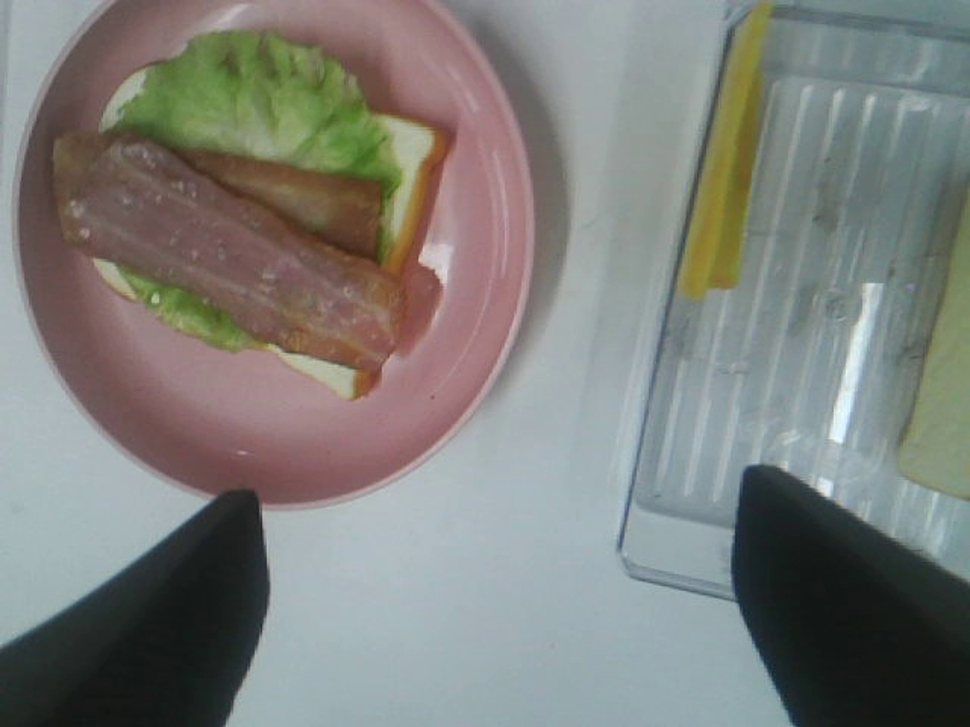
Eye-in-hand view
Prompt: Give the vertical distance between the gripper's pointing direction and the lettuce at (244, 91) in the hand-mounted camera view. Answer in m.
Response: 0.056 up

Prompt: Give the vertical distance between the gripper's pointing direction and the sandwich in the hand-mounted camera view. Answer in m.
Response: 0.020 up

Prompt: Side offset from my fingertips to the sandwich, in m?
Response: 0.087 to the left

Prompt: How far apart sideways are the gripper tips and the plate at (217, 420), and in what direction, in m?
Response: 0.109 to the left

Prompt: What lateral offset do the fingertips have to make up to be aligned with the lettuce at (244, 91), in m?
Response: 0.085 to the left

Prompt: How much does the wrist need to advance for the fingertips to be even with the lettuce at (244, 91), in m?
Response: 0.196

